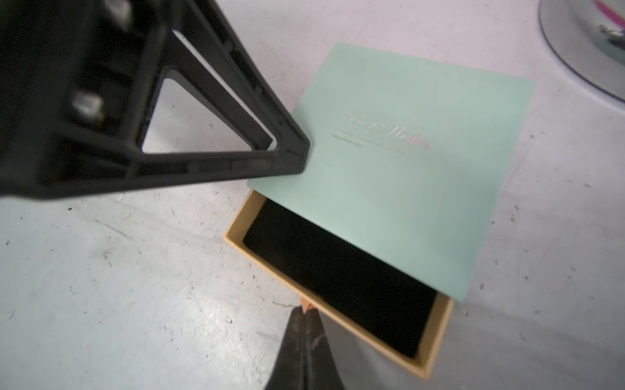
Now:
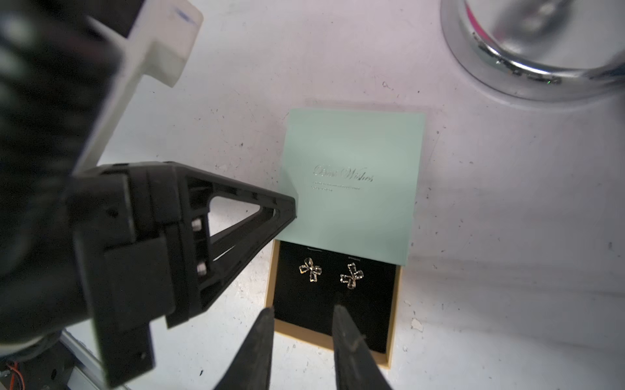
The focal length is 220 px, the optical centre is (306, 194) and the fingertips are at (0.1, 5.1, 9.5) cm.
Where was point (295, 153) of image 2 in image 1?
[322, 89]
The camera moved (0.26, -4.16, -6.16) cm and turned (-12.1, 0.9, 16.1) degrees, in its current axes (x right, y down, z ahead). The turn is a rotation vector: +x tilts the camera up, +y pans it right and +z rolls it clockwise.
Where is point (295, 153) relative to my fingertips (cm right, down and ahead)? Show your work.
Same point in image 1: (322, 89)
Lens distortion: small
Corrected for the turn = (322, 89) rotated by (12.1, -0.9, -16.1) degrees = (280, 25)
Disparity in y = 25 − 153 = -128 px
Pixels from centre = 25 − 194 = -169 px
Depth = (focal length × move down − pixels from centre × move ahead) ÷ disparity = (220 × (-4.16) − (-169) × (-6.16)) ÷ (-128) = (-915.2 − 1041.04) ÷ (-128) = -1956.24 ÷ (-128) = 15.3 cm
Right of the camera ≈ -0.7 cm
Down from the camera ≈ -2.7 cm
Offset = (right, down, depth) − fingertips = (-0.7, -2.7, 15.3) − (0.1, 5.1, 9.5) = (-0.8, -7.8, 5.8) cm
Would the fingertips close on that exact spot? no
